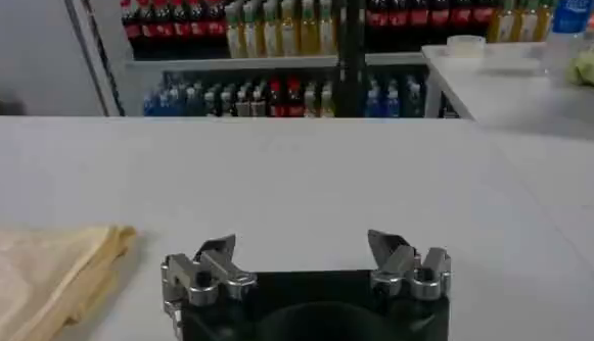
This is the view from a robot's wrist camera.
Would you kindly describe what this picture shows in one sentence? A gripper with two metal fingers reaches over a white table with a folded beige cloth-like item on the left, and shelves of bottled drinks stand in the background.
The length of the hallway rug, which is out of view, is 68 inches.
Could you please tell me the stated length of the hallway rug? 68 inches
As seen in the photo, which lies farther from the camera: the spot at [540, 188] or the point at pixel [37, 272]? The spot at [540, 188].
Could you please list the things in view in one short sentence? There are a two-fingered gripper, white tables, a beige cloth-like item, a small pale container, and shelves of bottles.
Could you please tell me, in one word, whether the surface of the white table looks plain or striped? Plain
